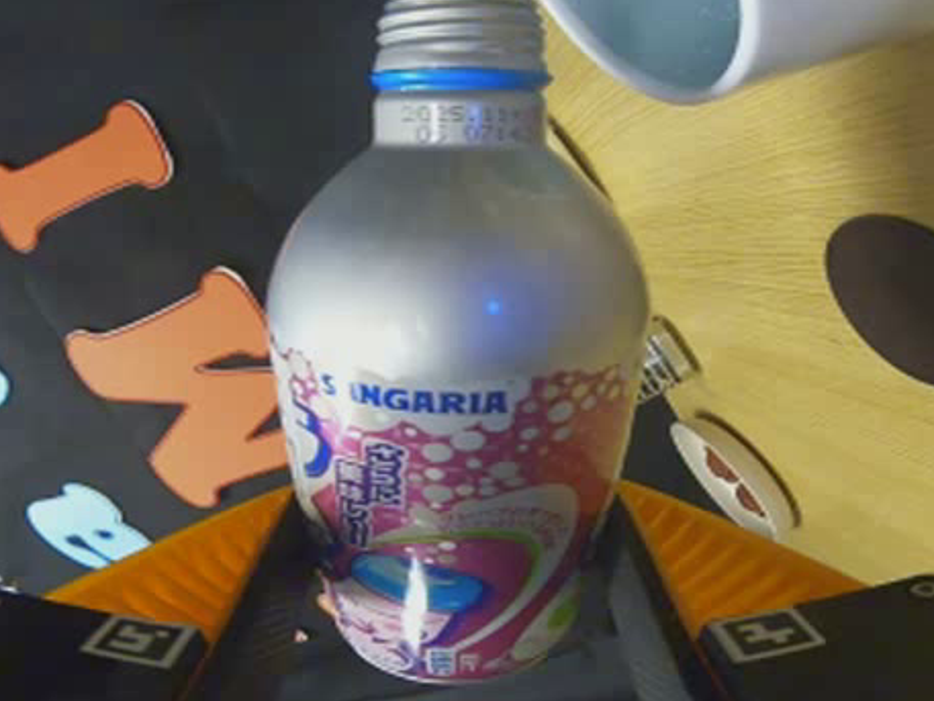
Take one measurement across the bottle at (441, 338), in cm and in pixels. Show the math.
Actual size ≈ 6.0 cm
Edge pixels: (273, 367), (646, 304)
Size in pixels = √((646 - 273)² + (367 - 304)²) = 378 px
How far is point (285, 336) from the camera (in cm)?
10.3
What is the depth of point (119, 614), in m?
0.085
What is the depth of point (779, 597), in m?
0.085
